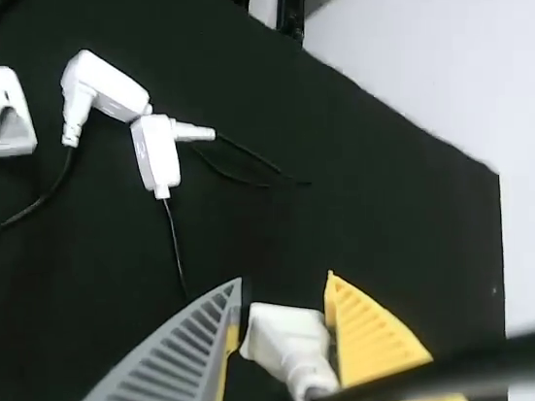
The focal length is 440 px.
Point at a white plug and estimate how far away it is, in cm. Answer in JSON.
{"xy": [15, 139], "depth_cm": 25.7}
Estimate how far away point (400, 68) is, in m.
0.954
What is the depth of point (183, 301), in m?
0.333
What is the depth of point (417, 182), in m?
0.548
